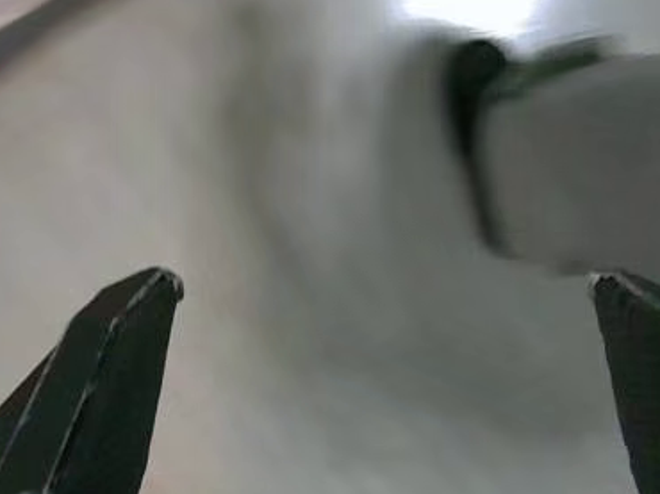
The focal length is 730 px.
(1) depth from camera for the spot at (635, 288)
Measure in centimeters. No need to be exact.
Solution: About 10 centimetres from the camera.
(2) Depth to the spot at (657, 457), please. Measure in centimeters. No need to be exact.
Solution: About 9 centimetres.
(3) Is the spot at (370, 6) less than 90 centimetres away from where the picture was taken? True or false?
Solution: True
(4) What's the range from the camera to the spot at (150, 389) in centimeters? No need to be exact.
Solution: 10 centimetres.
